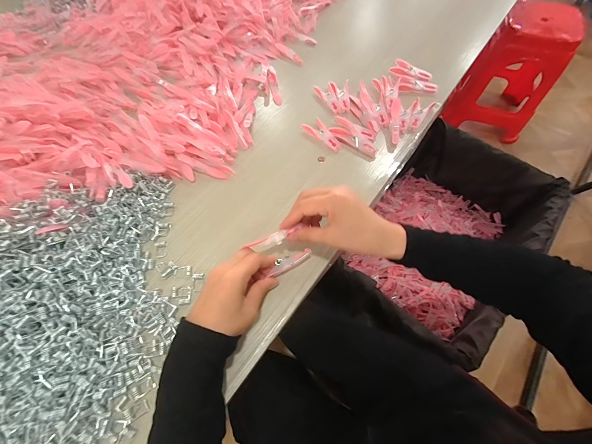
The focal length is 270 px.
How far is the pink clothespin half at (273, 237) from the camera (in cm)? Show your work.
Opposite edges: (243, 248), (302, 223)
Actual span ≈ 7.8 cm
Span in pixels = √((302 - 243)² + (248 - 223)²) = 64 px
Depth = focal length × actual span / span in pixels = 270 × 7.8 / 64 = 32.9 cm
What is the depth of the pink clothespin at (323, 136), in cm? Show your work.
Opposite edges: (301, 124), (339, 149)
Actual span ≈ 7.7 cm
Span in pixels = √((339 - 301)² + (149 - 124)²) = 45 px
Depth = focal length × actual span / span in pixels = 270 × 7.7 / 45 = 46.2 cm
